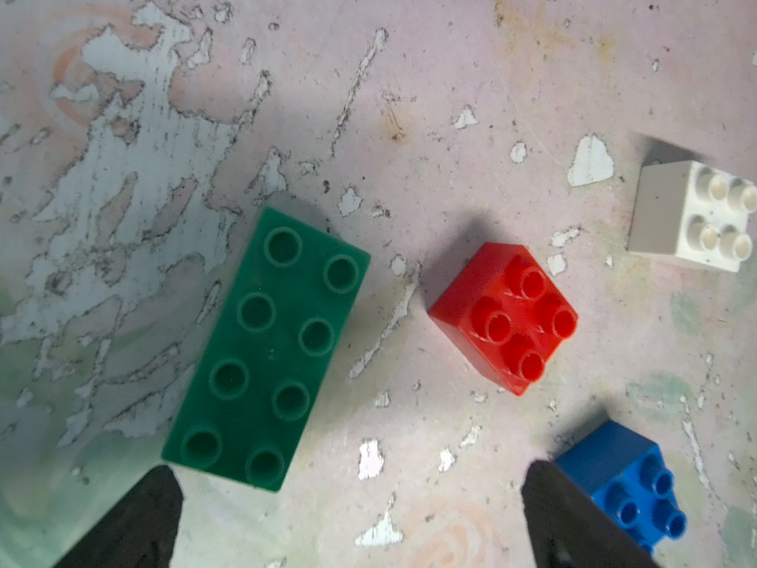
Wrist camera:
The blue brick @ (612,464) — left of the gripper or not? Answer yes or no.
no

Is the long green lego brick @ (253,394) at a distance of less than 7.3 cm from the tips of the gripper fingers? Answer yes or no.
yes

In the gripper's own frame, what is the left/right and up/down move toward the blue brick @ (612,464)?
right 9.0 cm, down 4.5 cm

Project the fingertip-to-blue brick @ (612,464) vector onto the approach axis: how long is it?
3.3 cm

